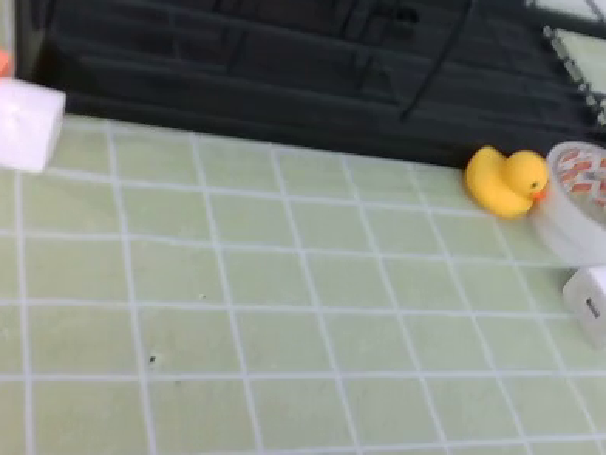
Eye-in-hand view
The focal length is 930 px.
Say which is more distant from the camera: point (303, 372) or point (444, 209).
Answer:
Point (444, 209), by depth.
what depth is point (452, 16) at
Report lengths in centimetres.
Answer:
Roughly 72.1 centimeters.
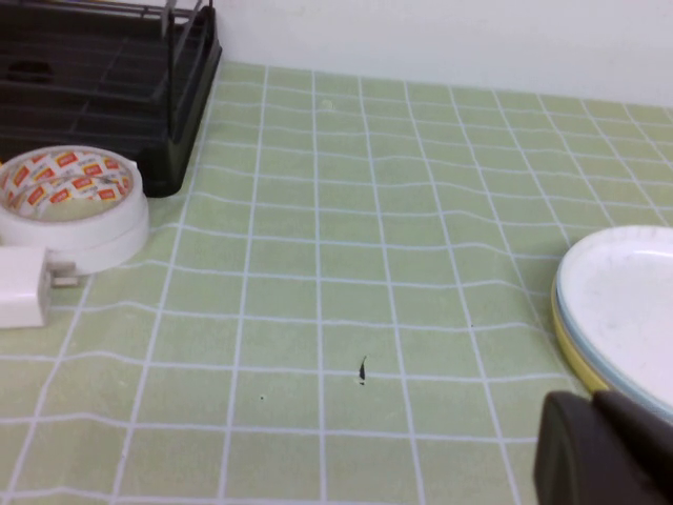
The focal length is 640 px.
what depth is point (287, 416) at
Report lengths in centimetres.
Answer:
Roughly 34.5 centimeters.
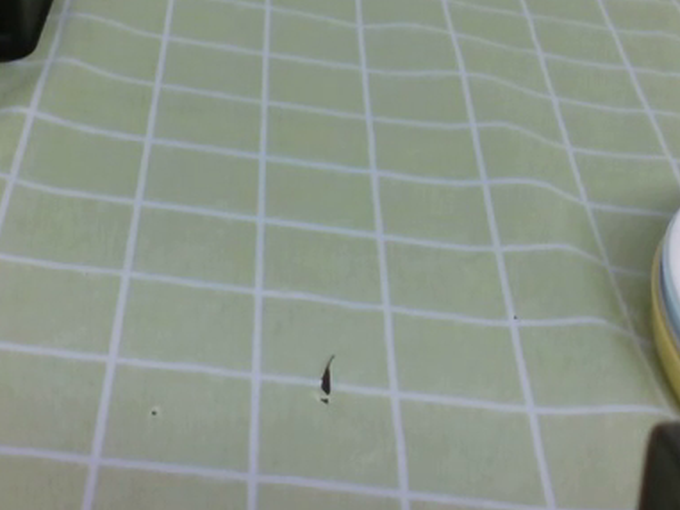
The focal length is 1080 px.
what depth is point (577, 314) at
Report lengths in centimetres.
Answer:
Roughly 43.2 centimeters.
